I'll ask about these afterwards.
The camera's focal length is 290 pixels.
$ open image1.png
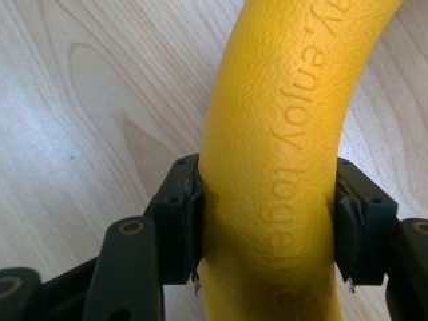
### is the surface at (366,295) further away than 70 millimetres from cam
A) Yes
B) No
A) Yes

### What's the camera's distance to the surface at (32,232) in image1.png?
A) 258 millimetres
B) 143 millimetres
B) 143 millimetres

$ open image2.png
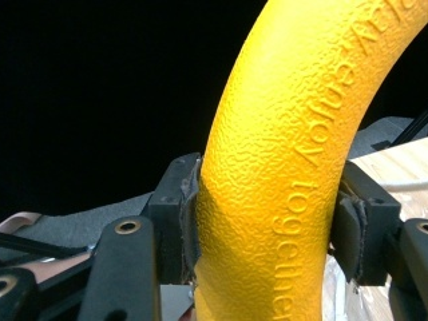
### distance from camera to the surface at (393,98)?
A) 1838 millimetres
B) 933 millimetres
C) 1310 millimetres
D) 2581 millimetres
C) 1310 millimetres

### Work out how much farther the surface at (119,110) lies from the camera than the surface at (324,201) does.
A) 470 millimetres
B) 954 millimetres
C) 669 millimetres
B) 954 millimetres

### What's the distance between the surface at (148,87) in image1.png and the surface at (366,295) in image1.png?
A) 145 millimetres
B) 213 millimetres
A) 145 millimetres

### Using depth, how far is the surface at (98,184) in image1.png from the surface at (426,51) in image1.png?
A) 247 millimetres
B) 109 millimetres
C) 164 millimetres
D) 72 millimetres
C) 164 millimetres

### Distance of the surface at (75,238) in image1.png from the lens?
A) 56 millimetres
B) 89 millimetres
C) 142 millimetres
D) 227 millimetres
C) 142 millimetres

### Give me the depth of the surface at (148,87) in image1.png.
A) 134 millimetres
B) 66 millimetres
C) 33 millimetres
A) 134 millimetres

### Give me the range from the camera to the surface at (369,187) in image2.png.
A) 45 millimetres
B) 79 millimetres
B) 79 millimetres

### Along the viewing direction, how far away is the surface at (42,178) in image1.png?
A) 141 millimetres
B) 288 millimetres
A) 141 millimetres

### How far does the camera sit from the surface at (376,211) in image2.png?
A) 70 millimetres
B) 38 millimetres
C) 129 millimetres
A) 70 millimetres

